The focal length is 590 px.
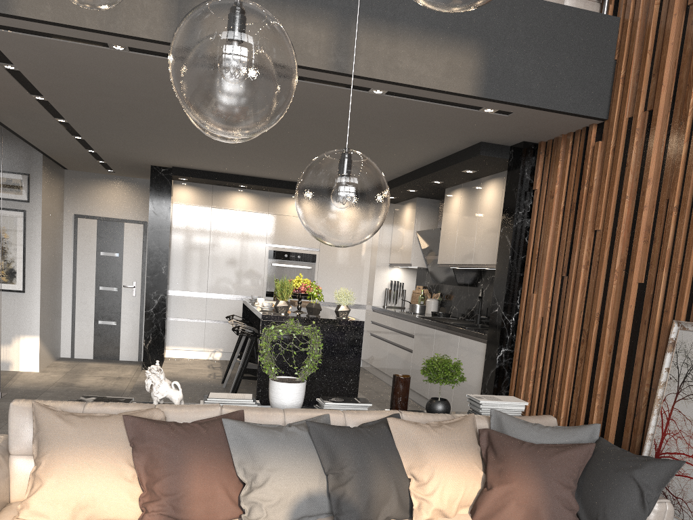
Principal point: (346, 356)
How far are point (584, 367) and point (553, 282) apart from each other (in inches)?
29.0

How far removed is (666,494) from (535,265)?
2019 mm

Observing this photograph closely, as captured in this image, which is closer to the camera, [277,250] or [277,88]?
[277,88]

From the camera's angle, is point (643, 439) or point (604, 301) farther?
point (604, 301)

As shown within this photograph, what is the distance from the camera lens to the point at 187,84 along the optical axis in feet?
3.41

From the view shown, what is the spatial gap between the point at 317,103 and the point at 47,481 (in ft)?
9.35

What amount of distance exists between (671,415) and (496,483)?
973 mm

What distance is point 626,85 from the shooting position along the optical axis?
355cm

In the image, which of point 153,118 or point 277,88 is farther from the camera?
point 153,118

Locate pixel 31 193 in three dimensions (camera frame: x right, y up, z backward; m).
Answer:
(-3.78, 1.96, -7.11)

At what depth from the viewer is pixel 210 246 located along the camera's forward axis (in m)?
7.82

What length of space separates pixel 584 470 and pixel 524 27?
2578 mm

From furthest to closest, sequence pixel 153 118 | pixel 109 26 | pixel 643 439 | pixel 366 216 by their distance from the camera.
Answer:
pixel 153 118 > pixel 643 439 > pixel 109 26 > pixel 366 216

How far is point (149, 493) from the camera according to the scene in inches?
102

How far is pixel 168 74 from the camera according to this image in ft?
11.8

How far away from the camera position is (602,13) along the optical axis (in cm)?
370

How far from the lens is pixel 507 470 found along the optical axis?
2.96m

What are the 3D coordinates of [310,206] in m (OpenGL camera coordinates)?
(-0.08, 0.36, -1.41)

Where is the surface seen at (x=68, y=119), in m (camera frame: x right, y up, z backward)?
(-2.38, 2.03, -5.08)

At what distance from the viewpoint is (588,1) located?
145 inches

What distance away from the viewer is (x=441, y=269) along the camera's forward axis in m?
6.90

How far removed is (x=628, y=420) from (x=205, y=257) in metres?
5.87

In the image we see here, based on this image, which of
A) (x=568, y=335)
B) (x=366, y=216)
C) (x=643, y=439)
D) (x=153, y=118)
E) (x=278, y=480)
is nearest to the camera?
(x=366, y=216)
